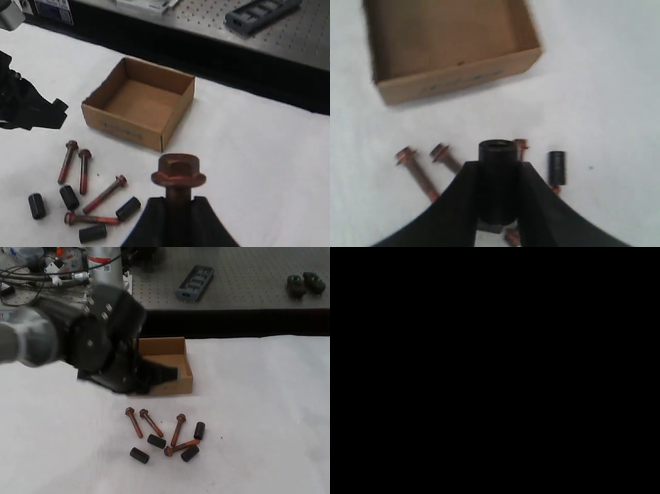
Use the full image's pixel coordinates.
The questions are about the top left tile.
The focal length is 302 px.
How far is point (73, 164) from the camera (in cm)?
49.0
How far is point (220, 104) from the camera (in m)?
0.58
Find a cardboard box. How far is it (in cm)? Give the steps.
Location: (123, 129)
Edge pixels: (97, 87), (183, 116)
Size in the image = √((183 − 97)² + (116 − 87)²) = 91 px
Physical size ≈ 16.2 cm
Depth = focal length × physical size / size in the image = 302 × 16.2 / 91 = 53.8 cm
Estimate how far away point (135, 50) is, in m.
0.72
